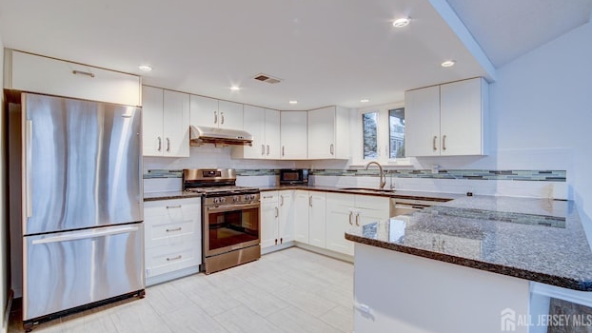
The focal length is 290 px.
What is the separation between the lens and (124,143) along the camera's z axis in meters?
2.56

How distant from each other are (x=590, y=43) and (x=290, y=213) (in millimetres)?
3553

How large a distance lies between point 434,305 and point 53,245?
2650 mm

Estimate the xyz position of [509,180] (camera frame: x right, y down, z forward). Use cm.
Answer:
(215, 14, 293)

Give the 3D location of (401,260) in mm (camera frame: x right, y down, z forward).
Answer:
(417, 371, 1156)

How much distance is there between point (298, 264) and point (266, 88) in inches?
83.6

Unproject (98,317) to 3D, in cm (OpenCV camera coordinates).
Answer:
(-158, 121, 235)

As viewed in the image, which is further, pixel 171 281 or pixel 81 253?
pixel 171 281

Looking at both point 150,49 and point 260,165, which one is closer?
point 150,49

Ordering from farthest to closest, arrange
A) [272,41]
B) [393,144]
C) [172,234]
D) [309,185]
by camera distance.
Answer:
[309,185] > [393,144] > [172,234] > [272,41]

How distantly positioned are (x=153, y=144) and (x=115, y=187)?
800 mm

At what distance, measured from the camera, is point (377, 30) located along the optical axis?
6.17 feet

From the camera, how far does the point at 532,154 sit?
2.80m

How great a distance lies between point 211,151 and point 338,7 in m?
2.79

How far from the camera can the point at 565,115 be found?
2.64m

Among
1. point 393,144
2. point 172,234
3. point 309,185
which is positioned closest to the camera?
point 172,234

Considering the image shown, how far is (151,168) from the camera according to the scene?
3440 millimetres

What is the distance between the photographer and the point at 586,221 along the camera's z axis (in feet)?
8.28

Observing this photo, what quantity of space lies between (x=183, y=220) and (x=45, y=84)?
164 cm

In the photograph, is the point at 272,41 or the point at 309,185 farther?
the point at 309,185

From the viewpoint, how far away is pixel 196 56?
7.73 feet

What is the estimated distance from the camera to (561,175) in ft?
8.70

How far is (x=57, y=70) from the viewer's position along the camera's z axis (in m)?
2.33
